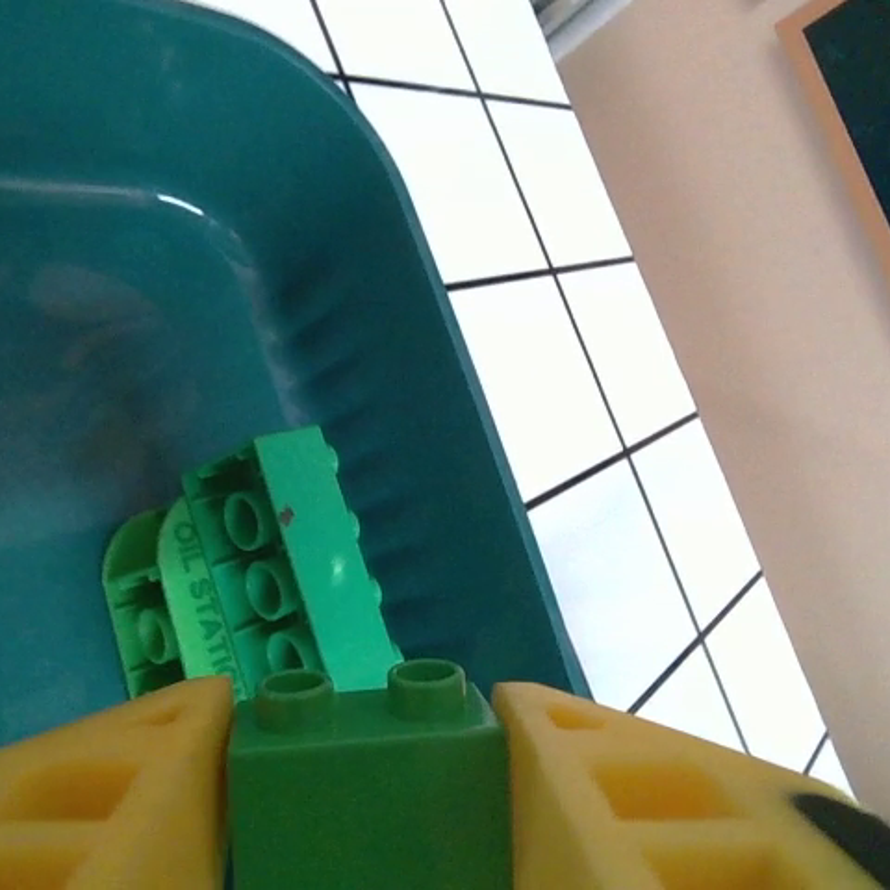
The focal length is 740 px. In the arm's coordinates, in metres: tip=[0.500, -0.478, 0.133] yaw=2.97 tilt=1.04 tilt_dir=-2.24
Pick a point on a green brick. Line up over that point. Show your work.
Green brick: at (358, 788)
Spot straight below the gripper: (363, 716)
Offset right in the image ~ -0.011 m
Offset up in the image ~ -0.008 m
Image right, in the arm's axes = (cos(yaw), sin(yaw)) = (cos(2.97), sin(2.97)) = (-0.985, 0.171)
Image up, in the arm's axes = (-sin(yaw), cos(yaw)) = (-0.171, -0.985)
Move = offset right * image right + offset up * image up = -0.011 * (-0.985, 0.171) + (-0.008) * (-0.171, -0.985) = (0.012, 0.006) m
Goal = tip + move = (0.500, -0.478) + (0.012, 0.006) = (0.512, -0.472) m
Length of the move = sqrt(0.012**2 + 0.006**2) = 0.013 m
Lined up before the move (within 0.02 m)? 0.013 < 0.02, so yes
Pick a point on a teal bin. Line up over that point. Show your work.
Teal bin: at (89, 245)
Spot straight below the gripper: (363, 716)
Offset right in the image ~ -0.016 m
Offset up in the image ~ 0.131 m
Image right, in the arm's axes = (cos(yaw), sin(yaw)) = (cos(2.97), sin(2.97)) = (-0.985, 0.171)
Image up, in the arm's axes = (-sin(yaw), cos(yaw)) = (-0.171, -0.985)
Move = offset right * image right + offset up * image up = -0.016 * (-0.985, 0.171) + 0.131 * (-0.171, -0.985) = (-0.007, -0.132) m
Goal = tip + move = (0.500, -0.478) + (-0.007, -0.132) = (0.493, -0.610) m
Length of the move = sqrt((-0.007)**2 + (-0.132)**2) = 0.132 m
Lined up before the move (within 0.02 m)? 0.132 >= 0.02, so no
